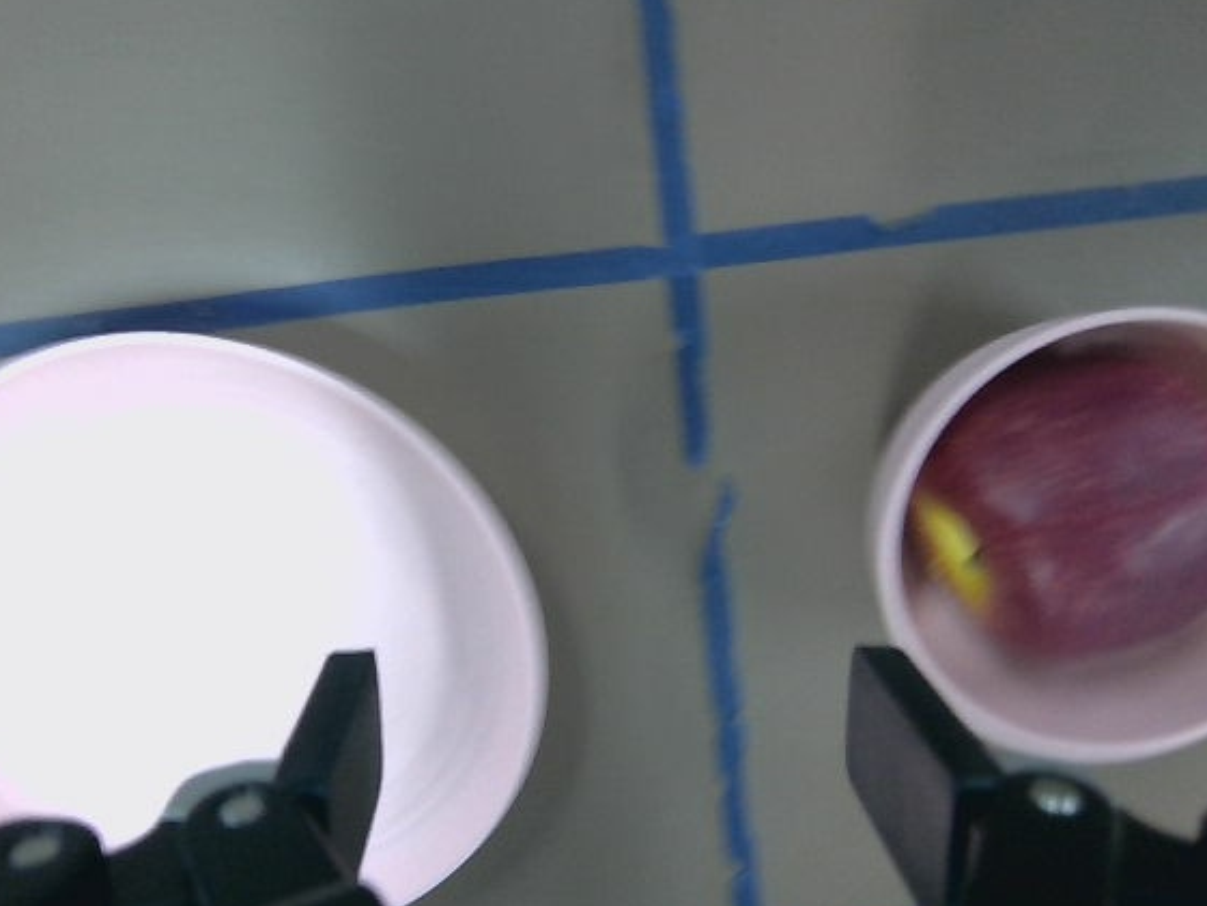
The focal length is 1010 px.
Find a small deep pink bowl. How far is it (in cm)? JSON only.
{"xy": [1130, 704], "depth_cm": 27.1}
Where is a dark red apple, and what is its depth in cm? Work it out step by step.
Pixel: (1063, 496)
Opposite edges: (1061, 354), (1061, 653)
Size in pixels = 653 - 354 = 299 px
Physical size: about 7.5 cm
Depth = focal length * physical size / size in pixels = 1010 * 7.5 / 299 = 25.3 cm
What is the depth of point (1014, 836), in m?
0.10
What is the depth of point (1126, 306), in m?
0.29
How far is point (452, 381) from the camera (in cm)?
29.4
